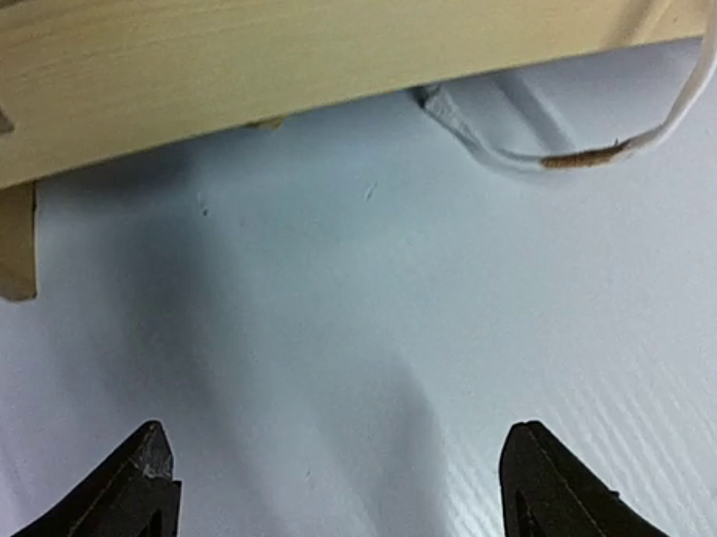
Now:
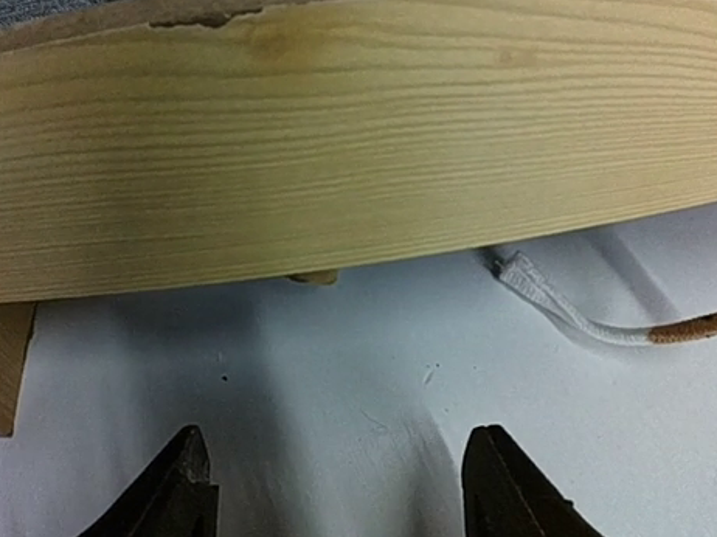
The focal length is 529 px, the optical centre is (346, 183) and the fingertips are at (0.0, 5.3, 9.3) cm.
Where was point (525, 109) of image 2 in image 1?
out of view
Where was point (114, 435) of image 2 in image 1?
[119, 276]
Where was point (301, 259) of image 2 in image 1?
[263, 109]
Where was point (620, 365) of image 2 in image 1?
[524, 185]
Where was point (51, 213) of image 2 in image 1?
[74, 102]
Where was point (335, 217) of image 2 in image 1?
[286, 77]
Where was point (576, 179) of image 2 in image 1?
[471, 38]
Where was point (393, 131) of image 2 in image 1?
[327, 13]
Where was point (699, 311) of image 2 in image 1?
[584, 142]
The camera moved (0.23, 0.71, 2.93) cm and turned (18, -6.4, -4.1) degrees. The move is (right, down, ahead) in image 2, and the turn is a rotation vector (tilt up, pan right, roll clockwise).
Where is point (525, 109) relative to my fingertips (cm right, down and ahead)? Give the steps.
In image 1: out of view, so can't triangulate
Estimated depth ≈ 7.6 cm
Right of the camera = (x − centre x) × depth / focal length = (525 − 346) × 7.6 / 529 = 2.6 cm
Down from the camera = (y − centre y) × depth / focal length = (109 − 183) × 7.6 / 529 = -1.1 cm
Offset = (right, down, depth) − fingertips = (2.6, -1.1, 7.6) − (0.0, 5.3, 9.3) = (2.6, -6.4, -1.7) cm
Would closing now pinch that exact spot? no
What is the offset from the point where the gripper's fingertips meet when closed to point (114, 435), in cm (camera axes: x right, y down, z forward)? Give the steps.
In image 1: (119, 276)
Lens distortion: too large to triangulate
Estimated depth ≈ 11.5 cm
Right of the camera ≈ -5.9 cm
Down from the camera ≈ 6.4 cm
Offset = (right, down, depth) − fingertips = (-5.9, 6.4, 11.5) − (0.0, 5.3, 9.3) = (-5.9, 1.1, 2.2) cm
Would closing now pinch that exact spot? no
